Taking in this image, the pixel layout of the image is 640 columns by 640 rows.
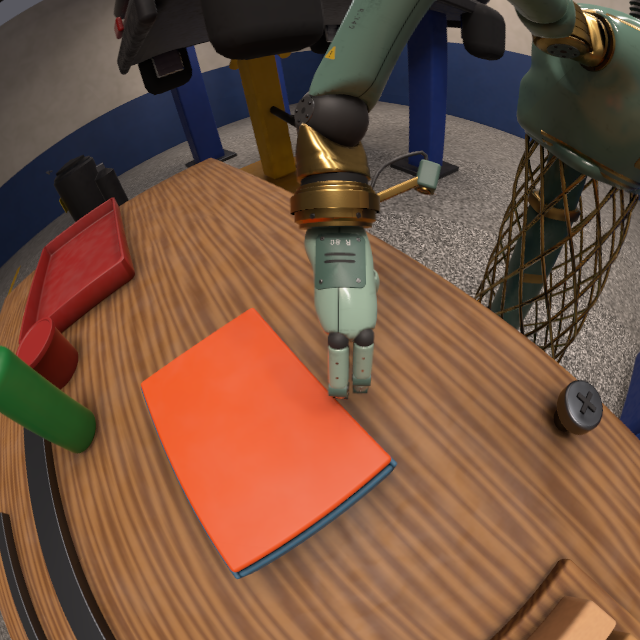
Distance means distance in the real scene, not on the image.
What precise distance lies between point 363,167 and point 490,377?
249 mm

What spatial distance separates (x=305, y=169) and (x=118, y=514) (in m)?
0.388

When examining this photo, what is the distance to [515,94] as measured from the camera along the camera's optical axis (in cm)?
284.8

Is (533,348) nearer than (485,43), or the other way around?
(533,348)

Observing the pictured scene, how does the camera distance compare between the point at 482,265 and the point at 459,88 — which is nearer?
the point at 482,265

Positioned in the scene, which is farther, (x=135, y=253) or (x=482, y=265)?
(x=482, y=265)

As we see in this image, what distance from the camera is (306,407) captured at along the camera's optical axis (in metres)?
0.232

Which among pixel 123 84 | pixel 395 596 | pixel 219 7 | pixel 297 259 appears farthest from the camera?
pixel 123 84

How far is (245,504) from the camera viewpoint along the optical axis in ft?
0.609

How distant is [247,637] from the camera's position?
0.143 metres

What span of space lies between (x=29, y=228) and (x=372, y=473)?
698.3 centimetres

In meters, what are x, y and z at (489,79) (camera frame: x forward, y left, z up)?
(3.000, -2.733, 3.877)

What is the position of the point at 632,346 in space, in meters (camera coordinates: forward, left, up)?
(1.029, -1.888, -0.160)

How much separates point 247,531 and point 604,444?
1.235 feet

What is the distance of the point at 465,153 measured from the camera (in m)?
2.734

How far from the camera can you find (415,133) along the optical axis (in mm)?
2153

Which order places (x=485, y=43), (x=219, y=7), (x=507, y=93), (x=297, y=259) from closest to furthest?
(x=297, y=259) < (x=219, y=7) < (x=485, y=43) < (x=507, y=93)

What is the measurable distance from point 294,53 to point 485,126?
463.0 centimetres

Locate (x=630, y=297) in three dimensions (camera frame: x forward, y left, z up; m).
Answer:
(1.232, -2.221, 0.161)

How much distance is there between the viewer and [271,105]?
1883 mm

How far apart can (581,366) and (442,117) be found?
223.2 centimetres

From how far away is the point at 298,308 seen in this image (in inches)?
14.75

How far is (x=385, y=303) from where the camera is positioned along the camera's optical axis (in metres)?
0.362
